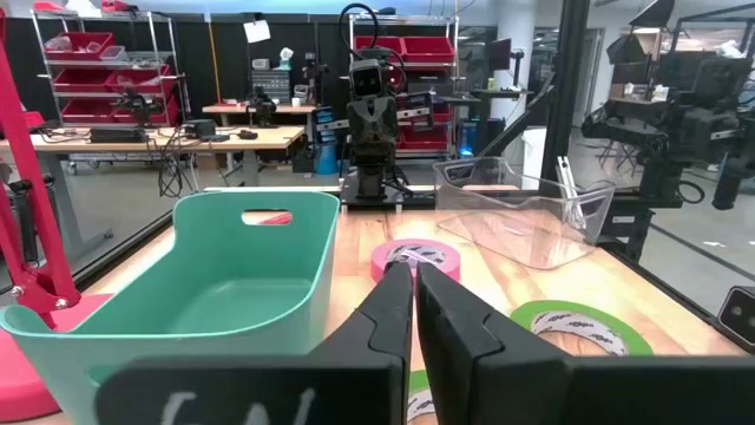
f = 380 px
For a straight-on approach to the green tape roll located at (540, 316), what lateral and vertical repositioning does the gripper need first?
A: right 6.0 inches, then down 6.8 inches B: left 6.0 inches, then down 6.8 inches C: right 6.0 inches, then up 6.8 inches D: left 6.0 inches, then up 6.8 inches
A
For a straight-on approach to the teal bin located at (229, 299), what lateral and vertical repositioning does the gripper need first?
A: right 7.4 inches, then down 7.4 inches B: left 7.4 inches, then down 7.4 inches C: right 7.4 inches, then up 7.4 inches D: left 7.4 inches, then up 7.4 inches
B
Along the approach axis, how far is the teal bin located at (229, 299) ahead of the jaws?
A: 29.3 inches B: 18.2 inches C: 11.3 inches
C
